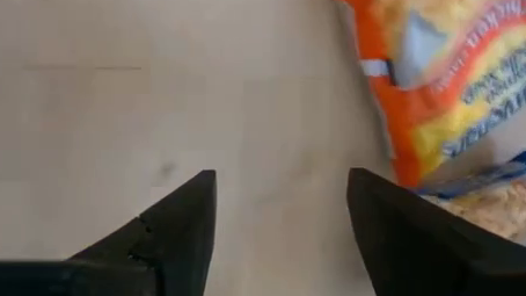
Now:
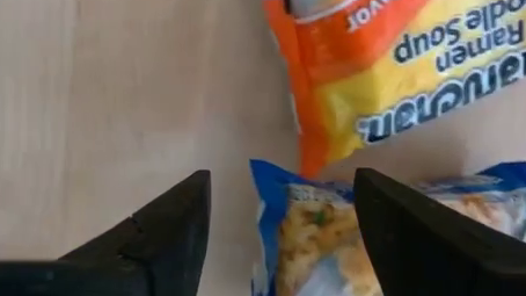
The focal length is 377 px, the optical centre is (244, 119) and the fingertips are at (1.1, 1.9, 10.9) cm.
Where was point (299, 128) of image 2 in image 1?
[394, 155]
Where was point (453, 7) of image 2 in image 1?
[492, 62]
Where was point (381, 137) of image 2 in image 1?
[458, 153]
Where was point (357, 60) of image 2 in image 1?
[442, 108]
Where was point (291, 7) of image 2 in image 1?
[396, 81]
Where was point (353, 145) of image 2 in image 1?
[440, 161]
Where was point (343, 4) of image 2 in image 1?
[433, 75]
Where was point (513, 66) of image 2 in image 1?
out of view
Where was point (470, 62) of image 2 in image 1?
[506, 93]
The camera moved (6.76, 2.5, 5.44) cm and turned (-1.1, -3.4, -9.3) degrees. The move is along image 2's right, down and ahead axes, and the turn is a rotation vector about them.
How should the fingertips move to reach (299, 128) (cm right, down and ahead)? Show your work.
Same point in image 1: (394, 155)
Lens distortion: small
With the camera's turn undone = (394, 155) rotated by (1.1, 3.4, 9.3) degrees = (413, 175)
Shift in x = 413 − 299 = 114 px
Pixels from centre = 413 − 244 = 169 px
Depth = (focal length × move right − pixels from centre × move ahead) / shift = (377 × 6.76 − 169 × 5.44) / 114 = (2548.52 − 919.36) / 114 = 1629.16 / 114 = 14.3 cm
Right of the camera = (x − centre x) × depth / focal length = (299 − 244) × 14.3 / 377 = 2.1 cm
Down from the camera = (y − centre y) × depth / focal length = (128 − 119) × 14.3 / 377 = 0.3 cm
From the fingertips = (right, down, depth) − fingertips = (2.1, 0.3, 14.3) − (1.1, 1.9, 10.9) = (1.0, -1.6, 3.4) cm
Would the fingertips close on that exact spot? no
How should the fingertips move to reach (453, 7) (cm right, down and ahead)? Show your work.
Same point in image 1: (492, 62)
Lens distortion: small
With the camera's turn undone = (492, 62) rotated by (1.1, 3.4, 9.3) degrees = (533, 97)
Shift in y = 97 − 7 = 90 px
Pixels from centre = 97 − 119 = -22 px
Depth = (focal length × move down − pixels from centre × move ahead) / shift = (377 × 2.5 − (-22) × 5.44) / 90 = (942.5 − (-119.68)) / 90 = 1062.18 / 90 = 11.8 cm
Right of the camera = (x − centre x) × depth / focal length = (453 − 244) × 11.8 / 377 = 6.5 cm
Down from the camera = (y − centre y) × depth / focal length = (7 − 119) × 11.8 / 377 = -3.5 cm
From the fingertips = (right, down, depth) − fingertips = (6.5, -3.5, 11.8) − (1.1, 1.9, 10.9) = (5.4, -5.4, 0.9) cm
Would the fingertips close on that exact spot? no
